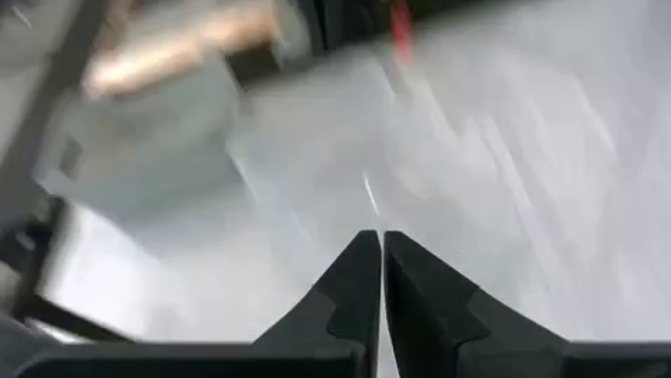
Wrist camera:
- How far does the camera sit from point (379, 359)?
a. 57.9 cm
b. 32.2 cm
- b
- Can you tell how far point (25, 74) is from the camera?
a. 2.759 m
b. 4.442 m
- a
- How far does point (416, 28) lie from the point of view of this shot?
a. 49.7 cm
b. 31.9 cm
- a
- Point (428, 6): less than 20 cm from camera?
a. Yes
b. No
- b
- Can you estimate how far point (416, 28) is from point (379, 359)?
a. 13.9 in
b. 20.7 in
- a
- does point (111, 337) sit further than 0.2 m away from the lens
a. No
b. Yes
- b
